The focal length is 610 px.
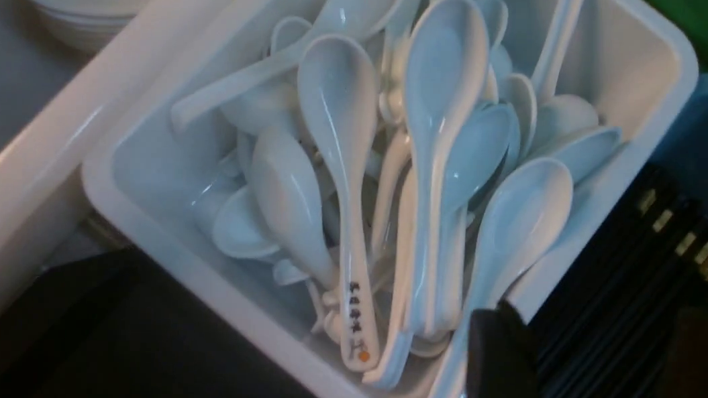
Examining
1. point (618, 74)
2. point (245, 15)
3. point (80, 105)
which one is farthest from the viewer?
point (618, 74)

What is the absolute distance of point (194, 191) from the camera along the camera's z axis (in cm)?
36.8

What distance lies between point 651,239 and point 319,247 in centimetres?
23.2

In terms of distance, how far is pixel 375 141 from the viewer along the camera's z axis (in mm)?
313

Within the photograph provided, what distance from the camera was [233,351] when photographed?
1.206 feet

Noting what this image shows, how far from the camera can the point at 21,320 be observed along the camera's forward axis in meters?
0.336

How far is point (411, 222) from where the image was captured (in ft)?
0.982

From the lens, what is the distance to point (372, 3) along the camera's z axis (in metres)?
0.325

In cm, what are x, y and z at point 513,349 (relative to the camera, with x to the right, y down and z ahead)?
(2.5, 2.3, 9.4)

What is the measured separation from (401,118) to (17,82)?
27.0 centimetres

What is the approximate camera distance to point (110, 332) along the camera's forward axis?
36.5cm

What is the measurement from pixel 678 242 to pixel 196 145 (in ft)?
1.040

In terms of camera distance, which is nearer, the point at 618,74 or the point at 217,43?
the point at 217,43

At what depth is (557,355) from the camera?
1.257ft

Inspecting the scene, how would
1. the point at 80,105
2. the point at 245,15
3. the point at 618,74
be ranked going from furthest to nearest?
the point at 618,74, the point at 245,15, the point at 80,105

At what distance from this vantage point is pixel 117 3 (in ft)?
1.120

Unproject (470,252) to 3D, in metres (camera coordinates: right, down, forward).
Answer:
(0.061, 0.028, 0.316)

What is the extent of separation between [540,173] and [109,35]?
252 mm

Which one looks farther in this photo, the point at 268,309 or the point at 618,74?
the point at 618,74

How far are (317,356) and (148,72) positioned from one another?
15.2cm

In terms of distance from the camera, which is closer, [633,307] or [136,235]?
[136,235]

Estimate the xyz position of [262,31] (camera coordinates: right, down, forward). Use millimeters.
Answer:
(-48, -89, 324)

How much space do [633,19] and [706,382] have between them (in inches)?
12.46
